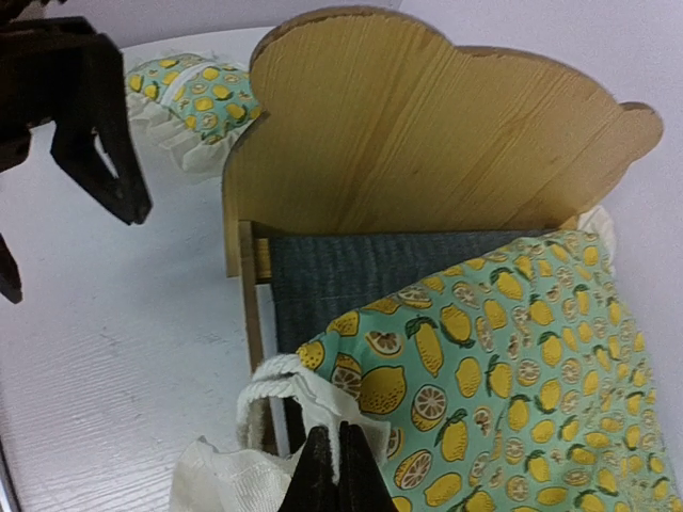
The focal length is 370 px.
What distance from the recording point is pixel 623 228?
0.404 meters

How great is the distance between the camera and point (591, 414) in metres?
0.239

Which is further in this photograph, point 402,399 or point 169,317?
point 169,317

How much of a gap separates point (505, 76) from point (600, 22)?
1.218 ft

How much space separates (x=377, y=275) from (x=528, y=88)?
0.176 m

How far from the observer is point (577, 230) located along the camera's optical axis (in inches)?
12.89

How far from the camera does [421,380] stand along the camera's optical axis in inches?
5.99

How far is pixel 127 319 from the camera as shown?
293 millimetres

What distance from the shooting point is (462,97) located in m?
0.184

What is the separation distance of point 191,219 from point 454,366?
11.58 inches

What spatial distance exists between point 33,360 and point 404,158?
35.9 cm

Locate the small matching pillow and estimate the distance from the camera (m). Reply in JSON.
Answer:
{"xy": [193, 95], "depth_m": 0.365}

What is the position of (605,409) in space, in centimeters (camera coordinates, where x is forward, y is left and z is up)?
(24.8, -24.4, -13.7)

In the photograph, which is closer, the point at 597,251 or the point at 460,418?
the point at 460,418

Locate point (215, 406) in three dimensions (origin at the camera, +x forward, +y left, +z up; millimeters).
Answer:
(278, 100, -125)

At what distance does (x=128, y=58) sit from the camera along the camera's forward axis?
462mm

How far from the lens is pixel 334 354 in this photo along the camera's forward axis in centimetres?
13.3

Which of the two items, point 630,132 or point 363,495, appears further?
point 630,132
